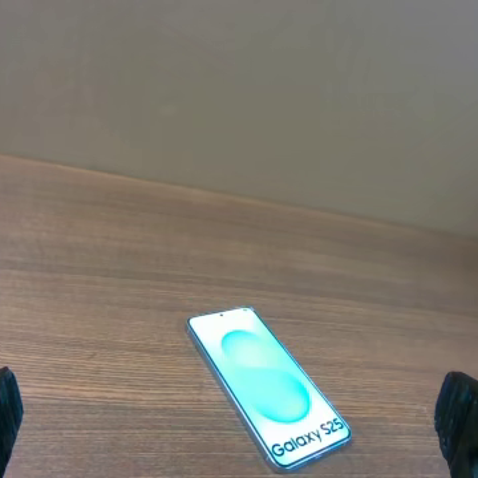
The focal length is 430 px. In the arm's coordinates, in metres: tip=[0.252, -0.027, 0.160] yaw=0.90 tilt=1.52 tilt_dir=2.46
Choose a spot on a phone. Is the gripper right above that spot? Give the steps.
Phone: at (298, 429)
Going straight down, the gripper lands: below the image
Offset right in the image ≈ 0.090 m
Offset up in the image ≈ 0.133 m
Image right, in the arm's axes = (cos(yaw), sin(yaw)) = (cos(0.90), sin(0.90)) = (0.622, 0.783)
Image up, in the arm's axes = (-sin(yaw), cos(yaw)) = (-0.783, 0.622)
Move = offset right × image right + offset up × image up = 0.090 × (0.622, 0.783) + 0.133 × (-0.783, 0.622) = (-0.048, 0.153) m
Goal = tip + move = (0.252, -0.027) + (-0.048, 0.153) = (0.204, 0.126) m
Distance to move = √((-0.048)² + 0.153²) = 0.160 m
Lined up (within 0.02 m)? 0.160 ≥ 0.02, so no
